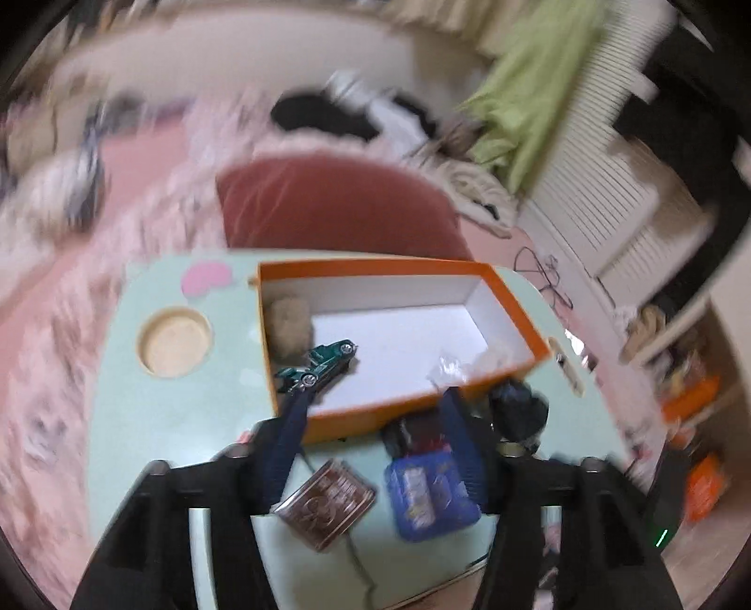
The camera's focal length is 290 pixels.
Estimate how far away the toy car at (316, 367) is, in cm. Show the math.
True size ~ 2.9 cm
Edge pixels: (307, 354), (327, 384)
Apparent size = sqrt((327 - 307)**2 + (384 - 354)**2) = 36 px
Depth = focal length * true size / apparent size = 290 * 2.9 / 36 = 23.4 cm
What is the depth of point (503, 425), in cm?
21.0
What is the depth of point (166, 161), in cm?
59.9
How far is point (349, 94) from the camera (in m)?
0.770
